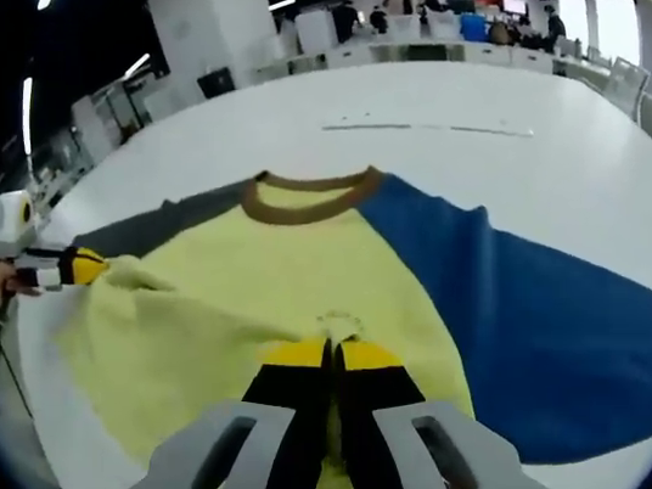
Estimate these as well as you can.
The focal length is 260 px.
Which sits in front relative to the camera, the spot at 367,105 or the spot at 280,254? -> Pretty sure it's the spot at 280,254.
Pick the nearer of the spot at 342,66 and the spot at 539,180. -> Closer: the spot at 539,180
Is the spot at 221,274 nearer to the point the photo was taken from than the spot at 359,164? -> yes
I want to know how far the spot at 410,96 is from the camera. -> That's 15.0 inches.
